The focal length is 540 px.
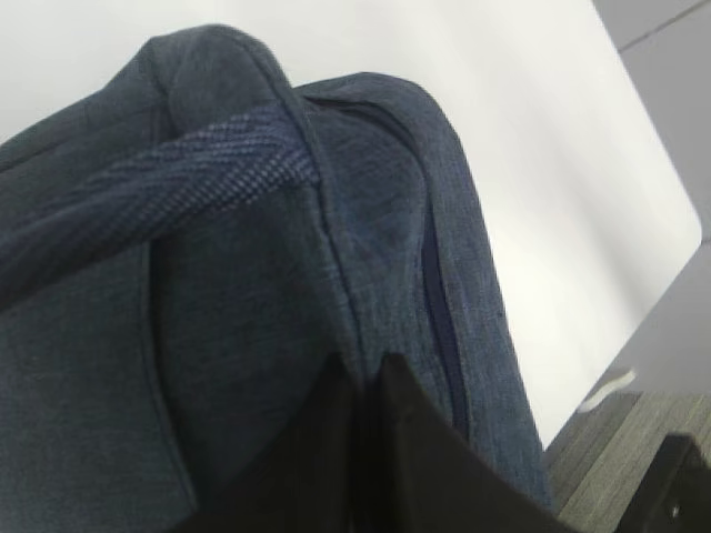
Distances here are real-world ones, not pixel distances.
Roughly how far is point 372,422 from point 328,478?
0.084ft

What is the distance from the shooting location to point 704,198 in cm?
71.9

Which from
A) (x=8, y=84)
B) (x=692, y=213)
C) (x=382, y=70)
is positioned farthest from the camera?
(x=692, y=213)

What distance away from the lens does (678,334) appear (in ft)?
2.428

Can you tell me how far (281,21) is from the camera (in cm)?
43.0

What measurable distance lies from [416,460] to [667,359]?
831mm

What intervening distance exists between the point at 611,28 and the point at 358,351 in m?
0.702

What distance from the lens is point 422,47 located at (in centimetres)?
50.8

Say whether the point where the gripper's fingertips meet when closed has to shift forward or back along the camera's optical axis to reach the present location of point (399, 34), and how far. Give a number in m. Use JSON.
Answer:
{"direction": "forward", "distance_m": 0.374}

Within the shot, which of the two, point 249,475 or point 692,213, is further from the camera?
point 692,213

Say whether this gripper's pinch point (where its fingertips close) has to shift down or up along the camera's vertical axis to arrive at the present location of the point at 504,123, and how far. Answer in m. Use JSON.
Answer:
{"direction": "up", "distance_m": 0.155}

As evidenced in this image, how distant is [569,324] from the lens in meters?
0.530

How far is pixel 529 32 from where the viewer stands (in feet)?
1.964

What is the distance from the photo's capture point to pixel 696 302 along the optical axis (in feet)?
2.276

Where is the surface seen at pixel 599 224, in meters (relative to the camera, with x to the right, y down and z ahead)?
(0.261, -0.025, 0.589)

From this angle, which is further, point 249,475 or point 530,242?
point 530,242

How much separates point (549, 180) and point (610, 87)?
19.1cm

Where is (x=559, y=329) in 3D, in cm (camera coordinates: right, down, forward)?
(19.3, 7.7, 52.1)

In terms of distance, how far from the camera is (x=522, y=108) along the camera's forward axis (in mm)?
565

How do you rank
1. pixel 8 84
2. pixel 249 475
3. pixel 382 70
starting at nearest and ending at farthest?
pixel 249 475 < pixel 8 84 < pixel 382 70

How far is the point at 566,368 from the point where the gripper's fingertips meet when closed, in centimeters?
44.8

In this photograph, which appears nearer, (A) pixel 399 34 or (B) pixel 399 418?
(B) pixel 399 418

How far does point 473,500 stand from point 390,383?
35 mm

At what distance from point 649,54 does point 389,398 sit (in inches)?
27.94

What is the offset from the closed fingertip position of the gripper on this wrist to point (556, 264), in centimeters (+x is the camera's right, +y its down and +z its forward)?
(19.4, -1.5, 41.7)

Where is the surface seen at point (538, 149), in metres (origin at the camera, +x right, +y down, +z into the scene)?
(0.187, -0.101, 0.563)

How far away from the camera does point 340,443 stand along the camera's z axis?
82 millimetres
